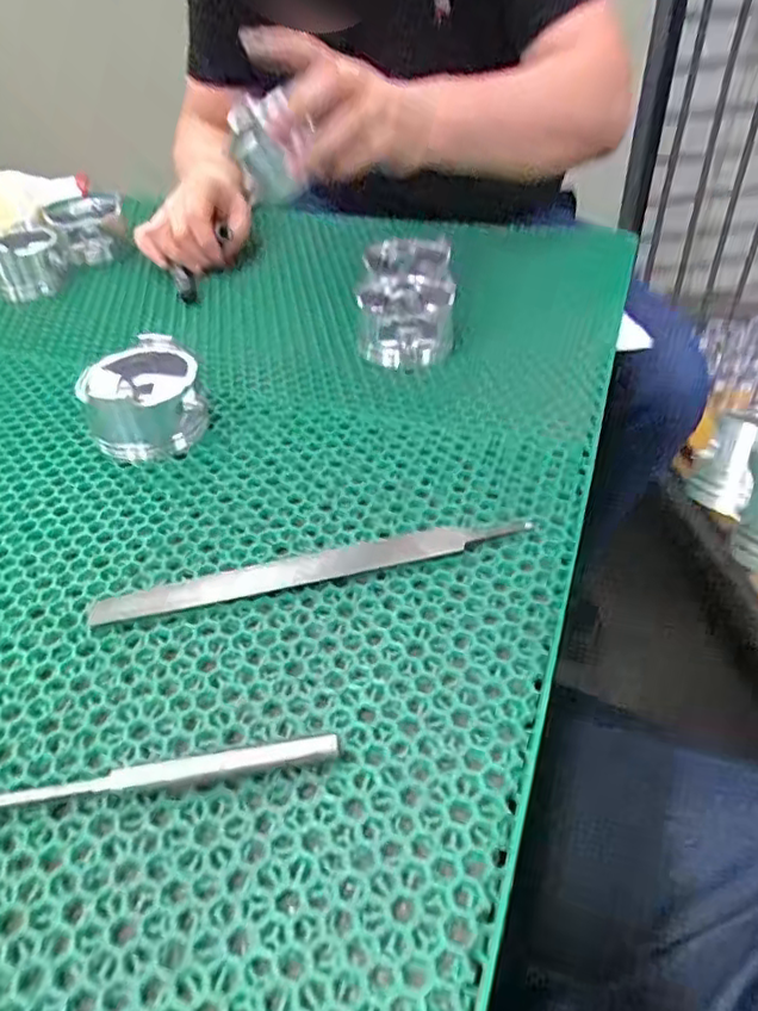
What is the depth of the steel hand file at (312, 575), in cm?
38.1
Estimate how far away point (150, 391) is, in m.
0.450
